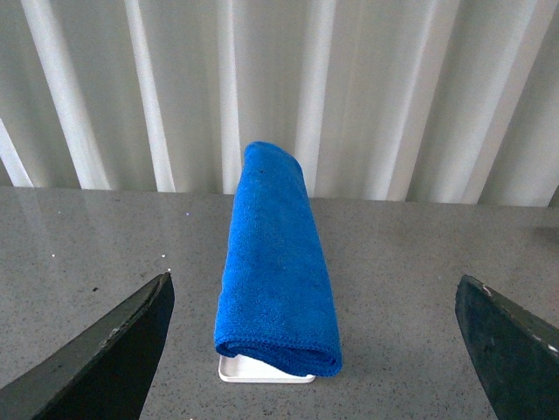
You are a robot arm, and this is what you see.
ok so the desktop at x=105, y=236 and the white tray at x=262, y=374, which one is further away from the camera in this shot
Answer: the desktop
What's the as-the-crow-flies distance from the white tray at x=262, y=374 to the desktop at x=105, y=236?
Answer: about 37.2 cm
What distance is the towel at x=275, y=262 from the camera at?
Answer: about 33.1 cm
